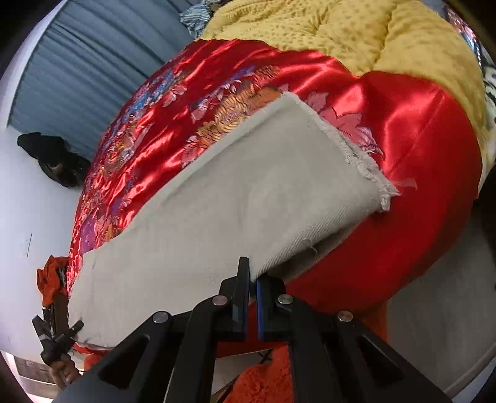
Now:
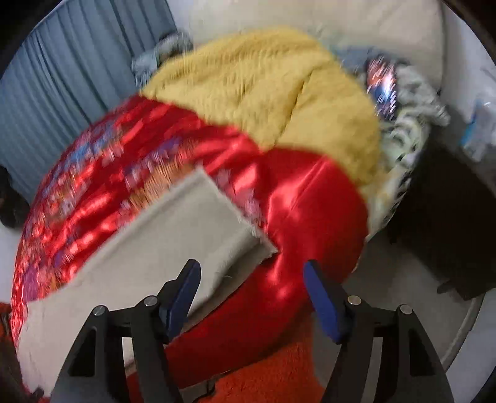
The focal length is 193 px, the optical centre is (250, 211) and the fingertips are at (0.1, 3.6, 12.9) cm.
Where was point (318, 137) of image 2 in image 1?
[428, 65]
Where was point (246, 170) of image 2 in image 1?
[348, 93]
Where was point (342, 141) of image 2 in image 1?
[455, 75]
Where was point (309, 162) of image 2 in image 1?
[426, 89]
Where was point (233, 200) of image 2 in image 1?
[336, 126]
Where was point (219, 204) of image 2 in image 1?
[316, 132]
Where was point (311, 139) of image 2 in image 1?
[420, 66]
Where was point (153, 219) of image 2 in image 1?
[226, 152]
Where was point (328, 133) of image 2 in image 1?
[438, 62]
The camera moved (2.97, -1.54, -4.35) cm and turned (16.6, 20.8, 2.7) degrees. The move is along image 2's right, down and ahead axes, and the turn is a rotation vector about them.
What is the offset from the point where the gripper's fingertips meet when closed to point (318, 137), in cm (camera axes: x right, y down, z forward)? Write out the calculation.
Same point in image 1: (428, 65)
Lens distortion: too large to triangulate
Depth by eye ≈ 19.0 cm
Right of the camera ≈ 7.4 cm
Down from the camera ≈ -8.1 cm
Offset = (right, down, depth) - fingertips = (7.4, -8.1, 19.0) - (0.1, 3.6, 12.9) = (7.3, -11.7, 6.1) cm
Between the fingers? no
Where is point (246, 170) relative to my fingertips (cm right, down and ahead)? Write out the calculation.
Same point in image 1: (348, 93)
Lens distortion: too large to triangulate
Depth by eye ≈ 20.9 cm
Right of the camera = (x - centre x) * depth / focal length = (246 - 250) * 20.9 / 193 = -0.4 cm
Down from the camera = (y - centre y) * depth / focal length = (170 - 211) * 20.9 / 193 = -4.4 cm
Offset = (right, down, depth) - fingertips = (-0.4, -4.4, 20.9) - (0.1, 3.6, 12.9) = (-0.5, -8.0, 8.0) cm
Between the fingers? no
